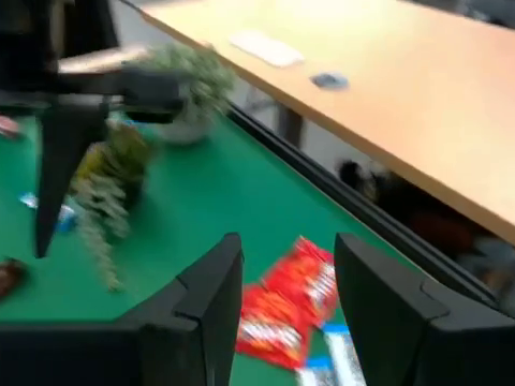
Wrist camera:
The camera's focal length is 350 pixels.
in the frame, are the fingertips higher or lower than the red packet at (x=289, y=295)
higher
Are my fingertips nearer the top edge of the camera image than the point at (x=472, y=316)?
yes
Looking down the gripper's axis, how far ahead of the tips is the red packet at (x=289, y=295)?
19.5 centimetres
